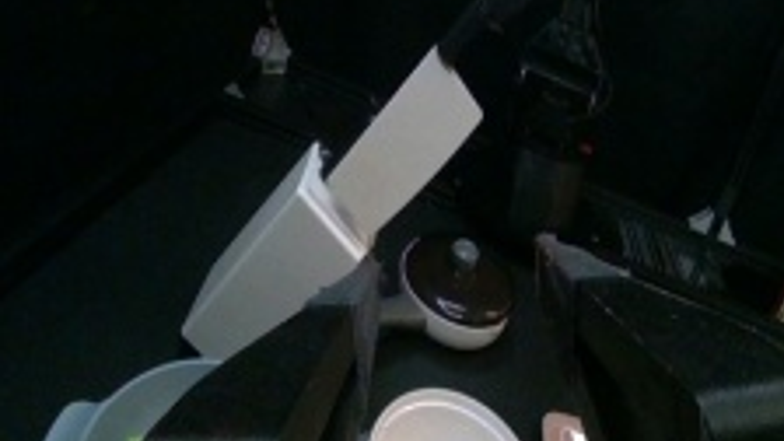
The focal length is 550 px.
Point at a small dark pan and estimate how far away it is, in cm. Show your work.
Location: (460, 281)
Edge pixels: (401, 272), (510, 310)
Apparent size = √((510 - 401)² + (310 - 272)²) = 115 px
Physical size ≈ 11.5 cm
Distance from the camera = focal length · physical size / apparent size = 550 · 11.5 / 115 = 55.0 cm
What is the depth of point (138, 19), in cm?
58.3
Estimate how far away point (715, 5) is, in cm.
91.9
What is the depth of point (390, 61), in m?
0.962
